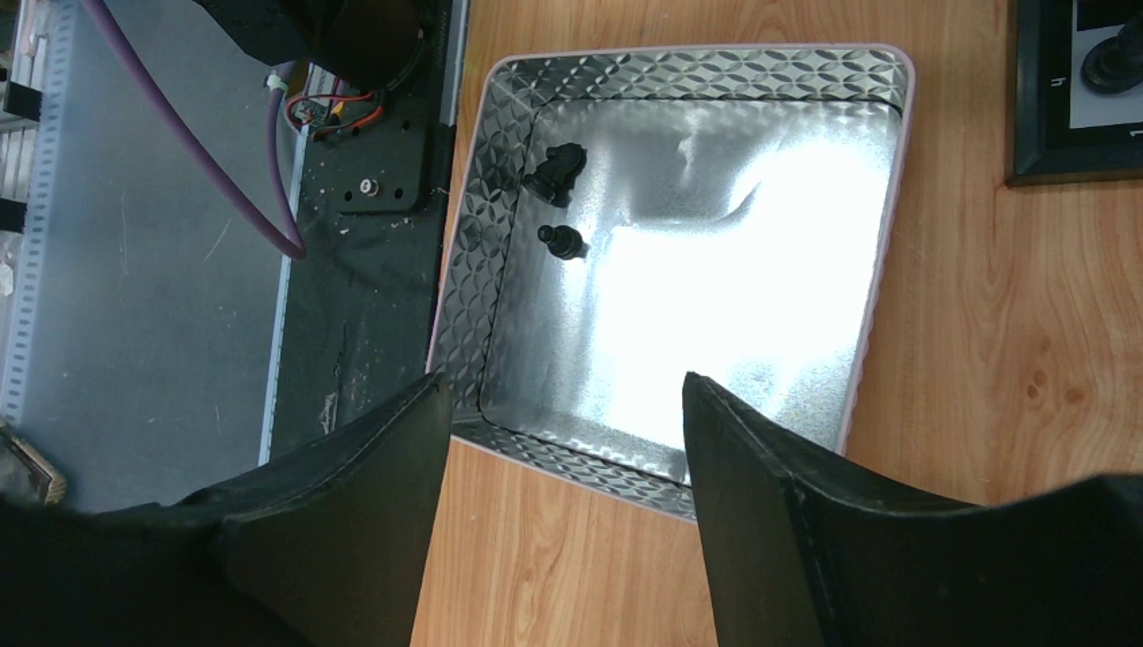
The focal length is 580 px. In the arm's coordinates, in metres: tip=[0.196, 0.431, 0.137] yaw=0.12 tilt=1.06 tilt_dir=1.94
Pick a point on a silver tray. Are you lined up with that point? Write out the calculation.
Silver tray: at (728, 212)
Spot straight below the gripper: (667, 391)
Offset right in the image ~ 0.030 m
Offset up in the image ~ 0.077 m
Image right, in the arm's axes = (cos(yaw), sin(yaw)) = (cos(0.12), sin(0.12)) = (0.993, 0.120)
Image up, in the arm's axes = (-sin(yaw), cos(yaw)) = (-0.120, 0.993)
Move = offset right * image right + offset up * image up = 0.030 * (0.993, 0.120) + 0.077 * (-0.120, 0.993) = (0.021, 0.080) m
Target = tip + move = (0.196, 0.431) + (0.021, 0.080) = (0.217, 0.511) m
Length of the move = sqrt(0.021**2 + 0.080**2) = 0.083 m
Lined up (within 0.02 m)? 0.083 >= 0.02, so no
